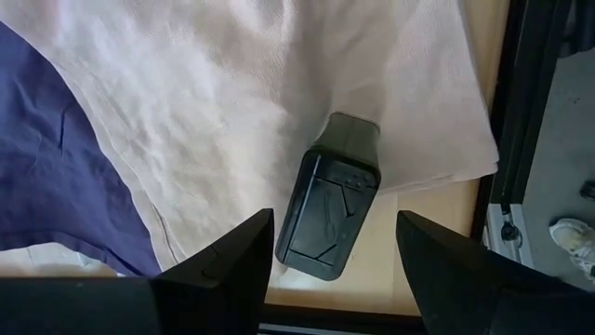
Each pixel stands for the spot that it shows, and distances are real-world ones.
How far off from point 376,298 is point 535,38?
8.21 inches

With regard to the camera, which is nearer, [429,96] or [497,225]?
[429,96]

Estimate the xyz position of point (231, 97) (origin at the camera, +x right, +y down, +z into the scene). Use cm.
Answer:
(-3.9, -4.2, 17.2)

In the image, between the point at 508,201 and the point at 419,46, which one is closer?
the point at 419,46

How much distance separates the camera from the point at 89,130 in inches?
7.79

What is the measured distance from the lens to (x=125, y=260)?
0.25 meters

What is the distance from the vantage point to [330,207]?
0.12 metres

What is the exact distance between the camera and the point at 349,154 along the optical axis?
0.12m

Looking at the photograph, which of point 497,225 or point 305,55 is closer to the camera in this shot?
point 305,55

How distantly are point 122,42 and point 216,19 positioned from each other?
59mm

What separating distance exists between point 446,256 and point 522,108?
14.7 cm

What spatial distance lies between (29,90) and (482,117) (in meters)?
0.28

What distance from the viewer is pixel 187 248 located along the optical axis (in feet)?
0.70

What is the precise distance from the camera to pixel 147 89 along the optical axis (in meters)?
0.18

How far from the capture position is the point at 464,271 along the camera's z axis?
0.07 meters

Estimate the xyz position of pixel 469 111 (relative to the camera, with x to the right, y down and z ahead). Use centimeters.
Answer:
(9.3, -3.3, 16.3)

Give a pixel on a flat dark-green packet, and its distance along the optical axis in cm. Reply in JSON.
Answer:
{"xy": [331, 194], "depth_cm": 12.0}

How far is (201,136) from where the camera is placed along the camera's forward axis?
190 millimetres
